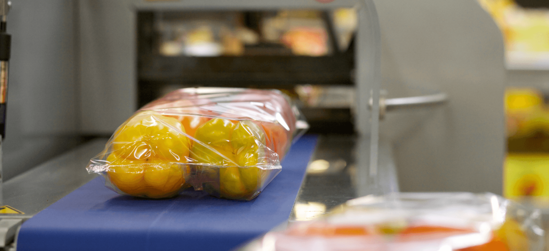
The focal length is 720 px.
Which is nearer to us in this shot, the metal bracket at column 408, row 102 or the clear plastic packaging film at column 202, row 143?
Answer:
the clear plastic packaging film
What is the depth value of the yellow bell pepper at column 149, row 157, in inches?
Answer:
about 27.2 inches
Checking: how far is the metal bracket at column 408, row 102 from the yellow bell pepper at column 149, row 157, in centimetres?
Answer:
about 45.3 centimetres
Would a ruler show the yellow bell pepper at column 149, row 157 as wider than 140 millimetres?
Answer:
nope
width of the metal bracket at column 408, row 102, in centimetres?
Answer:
about 1.6 centimetres
